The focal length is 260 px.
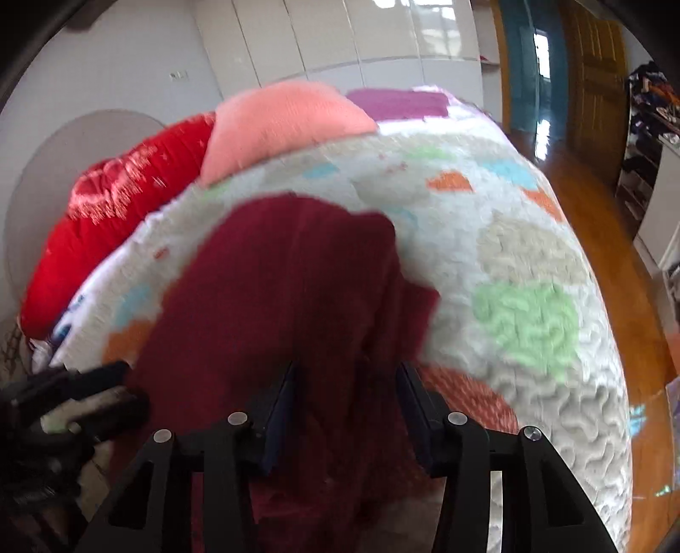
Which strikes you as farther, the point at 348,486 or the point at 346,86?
the point at 346,86

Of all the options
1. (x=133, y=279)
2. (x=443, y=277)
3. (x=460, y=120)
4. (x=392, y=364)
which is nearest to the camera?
(x=392, y=364)

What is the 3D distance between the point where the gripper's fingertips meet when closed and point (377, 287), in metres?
0.047

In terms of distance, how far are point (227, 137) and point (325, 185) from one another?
1.044ft

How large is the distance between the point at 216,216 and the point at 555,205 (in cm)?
52.5

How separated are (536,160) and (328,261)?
2.322 metres

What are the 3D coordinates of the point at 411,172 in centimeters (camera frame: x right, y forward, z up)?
(9.7, 32.5, 18.1)

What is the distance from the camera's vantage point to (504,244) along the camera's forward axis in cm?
20.6

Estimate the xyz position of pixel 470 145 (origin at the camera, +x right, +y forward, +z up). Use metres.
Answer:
(0.233, 0.370, 0.283)

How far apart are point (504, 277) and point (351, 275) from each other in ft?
0.450

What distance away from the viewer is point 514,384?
131mm

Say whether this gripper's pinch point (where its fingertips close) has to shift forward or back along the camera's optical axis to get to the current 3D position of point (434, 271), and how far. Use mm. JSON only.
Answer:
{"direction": "forward", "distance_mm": 76}

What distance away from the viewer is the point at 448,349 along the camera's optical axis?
0.524 ft

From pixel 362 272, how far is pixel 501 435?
9.8cm

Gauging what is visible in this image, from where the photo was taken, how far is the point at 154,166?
0.494 meters

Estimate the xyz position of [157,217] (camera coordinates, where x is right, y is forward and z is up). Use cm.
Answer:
(-46.6, 52.2, 21.7)

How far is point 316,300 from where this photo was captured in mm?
128

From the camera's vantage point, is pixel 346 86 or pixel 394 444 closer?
pixel 394 444

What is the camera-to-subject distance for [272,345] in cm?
12.2

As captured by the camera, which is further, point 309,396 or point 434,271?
point 434,271

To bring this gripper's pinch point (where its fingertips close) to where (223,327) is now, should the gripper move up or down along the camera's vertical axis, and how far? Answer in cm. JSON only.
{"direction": "up", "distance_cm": 2.3}

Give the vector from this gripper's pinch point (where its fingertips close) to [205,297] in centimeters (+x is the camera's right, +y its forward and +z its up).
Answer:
(-8.5, 1.8, 4.0)

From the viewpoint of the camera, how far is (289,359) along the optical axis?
0.382ft

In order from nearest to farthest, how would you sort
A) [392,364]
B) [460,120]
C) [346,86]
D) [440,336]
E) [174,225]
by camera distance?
[392,364] < [440,336] < [174,225] < [460,120] < [346,86]

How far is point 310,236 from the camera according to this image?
153 millimetres

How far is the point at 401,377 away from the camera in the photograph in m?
0.100

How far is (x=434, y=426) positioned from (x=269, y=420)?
5.1 centimetres
